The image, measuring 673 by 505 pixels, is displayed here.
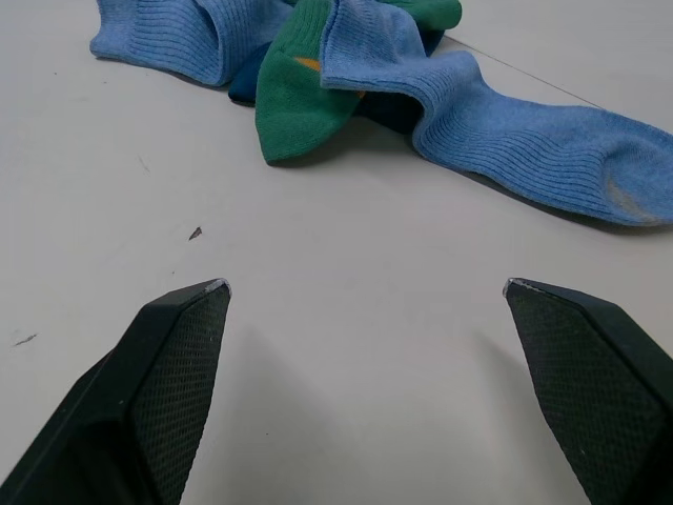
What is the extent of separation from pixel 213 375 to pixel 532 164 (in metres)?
0.160

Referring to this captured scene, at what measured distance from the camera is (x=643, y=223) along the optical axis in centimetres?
16.3

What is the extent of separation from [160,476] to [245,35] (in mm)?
213

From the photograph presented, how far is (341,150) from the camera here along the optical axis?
0.633 ft

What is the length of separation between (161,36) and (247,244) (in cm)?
15.2

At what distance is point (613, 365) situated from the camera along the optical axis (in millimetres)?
65

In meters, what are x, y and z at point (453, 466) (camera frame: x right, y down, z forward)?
(0.032, 0.057, 0.108)

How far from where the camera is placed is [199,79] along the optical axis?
0.713 feet

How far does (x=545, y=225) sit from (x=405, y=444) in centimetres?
11.2

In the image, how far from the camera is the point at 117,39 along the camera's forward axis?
22.9cm

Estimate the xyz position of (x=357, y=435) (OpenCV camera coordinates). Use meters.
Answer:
(0.006, 0.051, 0.113)

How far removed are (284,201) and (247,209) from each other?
0.015m

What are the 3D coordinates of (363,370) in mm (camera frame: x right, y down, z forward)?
(8, 36, 126)

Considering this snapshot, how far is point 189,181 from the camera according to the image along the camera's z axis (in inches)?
6.81

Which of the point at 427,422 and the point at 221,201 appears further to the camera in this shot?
the point at 221,201

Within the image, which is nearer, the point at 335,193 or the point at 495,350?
the point at 495,350

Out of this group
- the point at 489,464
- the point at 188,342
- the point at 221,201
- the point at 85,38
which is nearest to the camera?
the point at 188,342

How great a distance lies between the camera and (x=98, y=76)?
221mm

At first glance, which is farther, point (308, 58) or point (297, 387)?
point (308, 58)

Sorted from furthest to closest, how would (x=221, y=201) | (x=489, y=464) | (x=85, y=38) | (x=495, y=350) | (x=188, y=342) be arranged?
(x=85, y=38) > (x=221, y=201) > (x=495, y=350) > (x=489, y=464) > (x=188, y=342)

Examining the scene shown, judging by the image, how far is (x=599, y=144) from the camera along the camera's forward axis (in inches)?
7.17

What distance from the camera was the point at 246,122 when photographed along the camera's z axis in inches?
7.97
